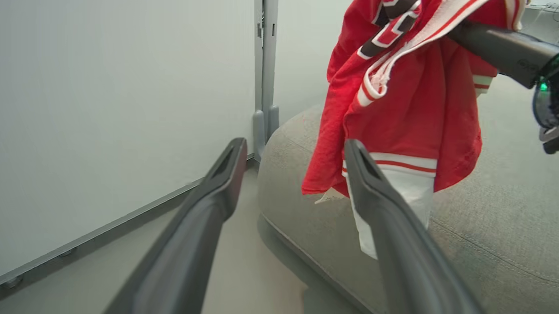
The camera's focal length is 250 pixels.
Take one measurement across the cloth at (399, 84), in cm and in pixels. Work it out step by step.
Actual size ~ 13.2 cm
Edges: (329, 62), (476, 109)
Apparent size = sqrt((476 - 329)**2 + (109 - 62)**2) = 154 px
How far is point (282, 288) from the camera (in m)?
0.55
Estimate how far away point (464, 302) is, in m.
0.05
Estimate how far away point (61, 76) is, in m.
0.41
